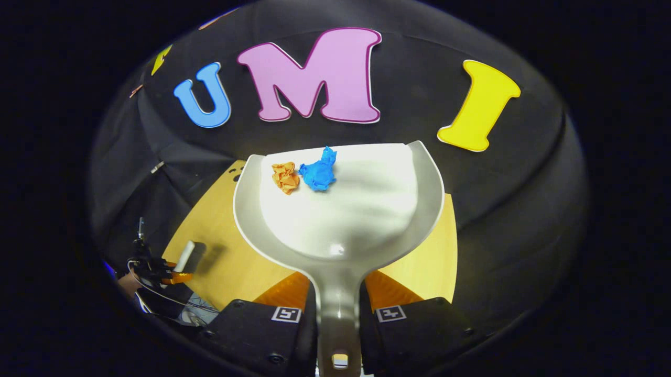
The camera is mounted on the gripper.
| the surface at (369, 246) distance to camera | 143 mm |
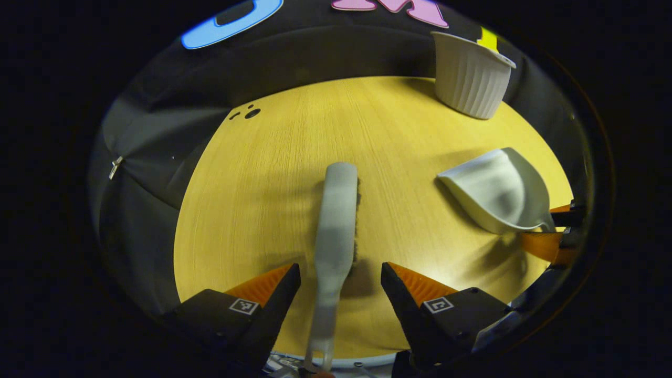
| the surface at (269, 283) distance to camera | 102 mm |
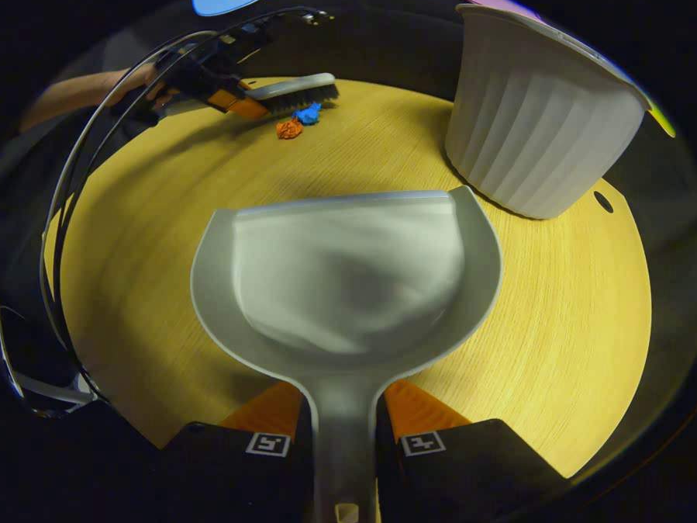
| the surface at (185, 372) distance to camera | 150 mm |
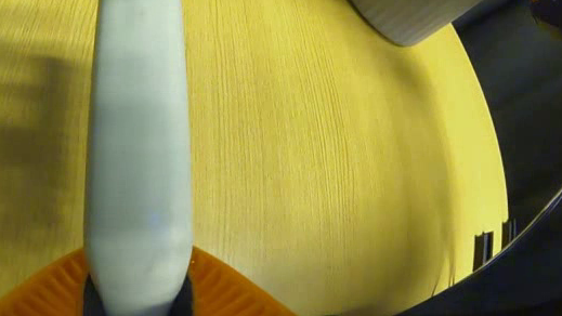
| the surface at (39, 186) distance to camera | 183 mm |
